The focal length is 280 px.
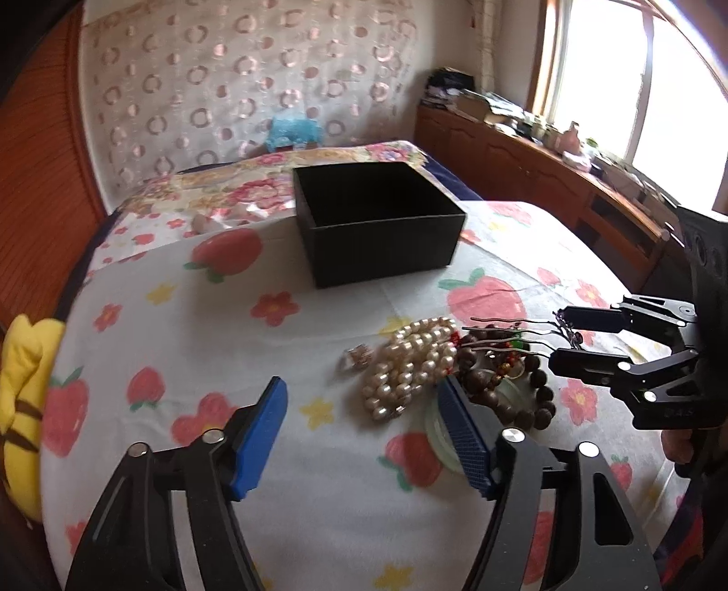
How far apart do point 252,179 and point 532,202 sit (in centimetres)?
136.1

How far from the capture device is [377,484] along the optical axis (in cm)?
12.6

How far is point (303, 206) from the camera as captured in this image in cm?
20.5

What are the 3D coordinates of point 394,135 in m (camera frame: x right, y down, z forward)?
(0.242, -1.368, 1.888)

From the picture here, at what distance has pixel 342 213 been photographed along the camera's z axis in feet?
0.963

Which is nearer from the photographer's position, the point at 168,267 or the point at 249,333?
the point at 249,333

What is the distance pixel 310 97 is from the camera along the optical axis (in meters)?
1.499

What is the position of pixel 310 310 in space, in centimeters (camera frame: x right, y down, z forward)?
(-3.9, 0.1, 20.3)

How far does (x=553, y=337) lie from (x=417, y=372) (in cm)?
13.9

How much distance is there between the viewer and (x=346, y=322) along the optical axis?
198mm

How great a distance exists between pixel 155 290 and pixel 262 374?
0.147 meters

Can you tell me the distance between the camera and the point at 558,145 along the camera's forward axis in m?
1.100

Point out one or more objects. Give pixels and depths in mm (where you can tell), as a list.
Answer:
- yellow plush (22, 400)
- wooden cabinet (546, 167): 1042 mm
- white pearl strand (409, 363)

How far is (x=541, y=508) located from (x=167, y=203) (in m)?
1.234

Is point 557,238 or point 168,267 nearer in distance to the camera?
point 168,267

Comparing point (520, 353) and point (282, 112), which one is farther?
point (282, 112)

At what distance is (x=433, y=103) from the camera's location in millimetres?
1665

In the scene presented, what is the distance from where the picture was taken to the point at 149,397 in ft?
0.465
